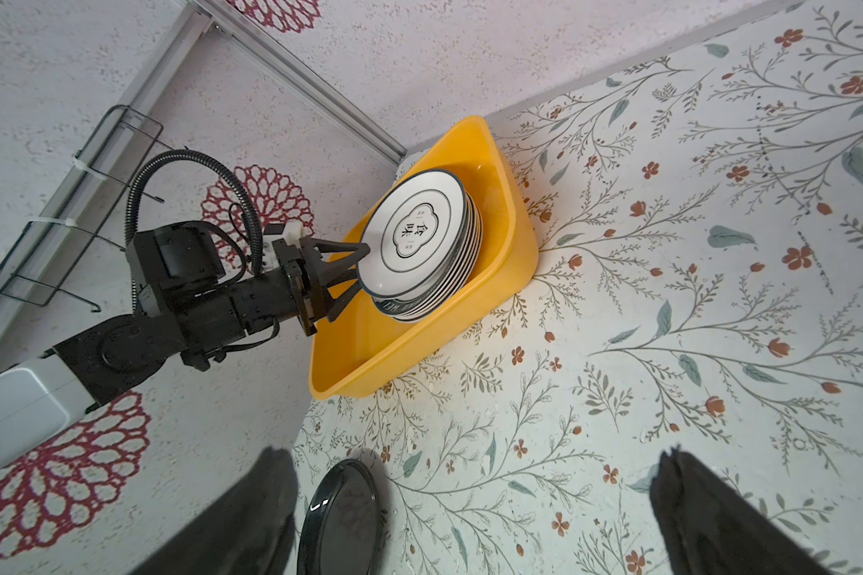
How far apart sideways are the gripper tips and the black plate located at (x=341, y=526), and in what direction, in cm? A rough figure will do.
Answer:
left 16
